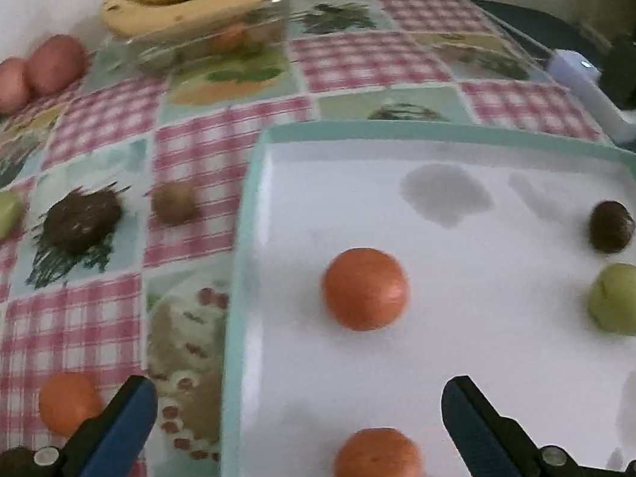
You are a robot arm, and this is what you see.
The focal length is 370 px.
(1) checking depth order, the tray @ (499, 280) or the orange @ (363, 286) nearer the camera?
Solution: orange
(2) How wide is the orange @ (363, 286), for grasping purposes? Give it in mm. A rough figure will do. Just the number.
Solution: 37
